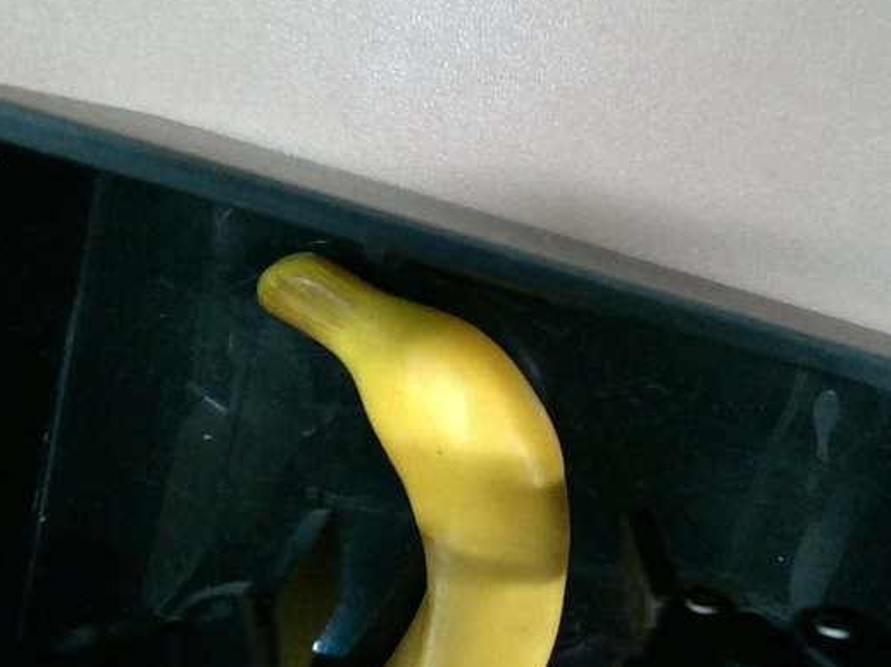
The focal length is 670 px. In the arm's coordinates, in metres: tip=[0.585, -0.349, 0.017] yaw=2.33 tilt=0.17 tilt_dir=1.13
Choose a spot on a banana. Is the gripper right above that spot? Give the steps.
Banana: pixel (462, 428)
Going straight down, the gripper lands at: (482, 537)
Error right in the image ≈ -0.002 m
Error up in the image ≈ 0.034 m
Image right, in the arm's axes = (cos(yaw), sin(yaw)) = (cos(2.33), sin(2.33)) = (-0.688, 0.725)
Image up, in the arm's axes = (-sin(yaw), cos(yaw)) = (-0.725, -0.688)
Move = error right × image right + error up × image up = -0.002 × (-0.688, 0.725) + 0.034 × (-0.725, -0.688) = (-0.023, -0.025) m
Goal = tip + move = (0.585, -0.349) + (-0.023, -0.025) = (0.562, -0.374) m
Distance to move = √((-0.023)² + (-0.025)²) = 0.034 m
Lined up (within 0.02 m)? 0.034 ≥ 0.02, so no
